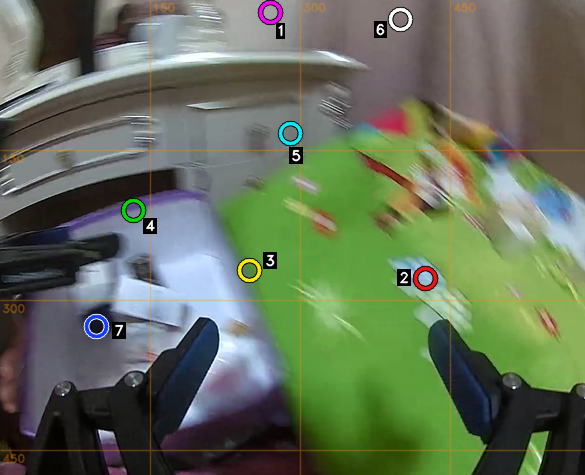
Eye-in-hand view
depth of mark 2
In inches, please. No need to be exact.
11

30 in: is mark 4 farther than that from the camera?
No.

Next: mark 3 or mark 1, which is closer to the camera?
mark 3

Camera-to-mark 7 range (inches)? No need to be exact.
12

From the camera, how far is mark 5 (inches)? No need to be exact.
22

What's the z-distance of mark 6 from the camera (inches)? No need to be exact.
21

